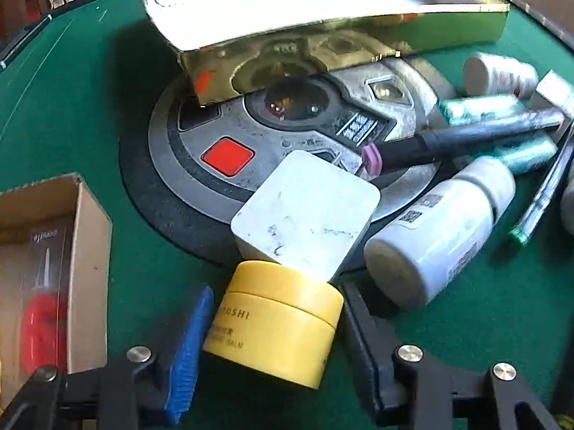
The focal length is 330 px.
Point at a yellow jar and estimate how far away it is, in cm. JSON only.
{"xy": [276, 317], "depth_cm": 9.0}
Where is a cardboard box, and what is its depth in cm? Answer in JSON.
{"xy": [247, 22], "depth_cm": 26.6}
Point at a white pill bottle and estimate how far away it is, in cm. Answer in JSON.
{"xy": [422, 250], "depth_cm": 10.3}
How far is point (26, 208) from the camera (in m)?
0.133
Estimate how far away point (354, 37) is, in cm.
19.9
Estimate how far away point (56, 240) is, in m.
0.137
